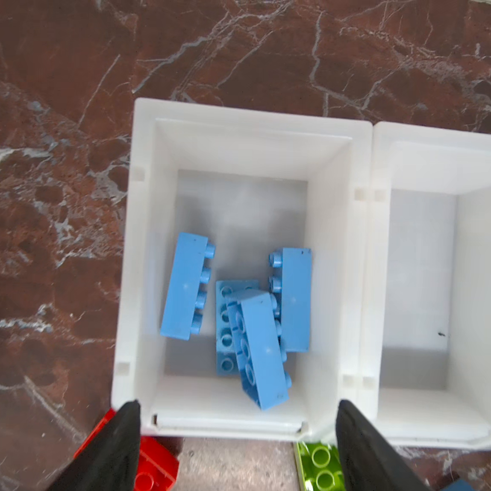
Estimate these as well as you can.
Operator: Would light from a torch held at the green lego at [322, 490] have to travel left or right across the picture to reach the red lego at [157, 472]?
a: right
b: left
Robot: b
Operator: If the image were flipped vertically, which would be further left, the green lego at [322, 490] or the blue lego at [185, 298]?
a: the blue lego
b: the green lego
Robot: a
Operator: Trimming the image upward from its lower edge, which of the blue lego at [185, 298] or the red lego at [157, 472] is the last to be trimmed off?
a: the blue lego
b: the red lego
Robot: a
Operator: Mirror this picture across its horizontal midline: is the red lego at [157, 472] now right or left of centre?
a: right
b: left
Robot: b
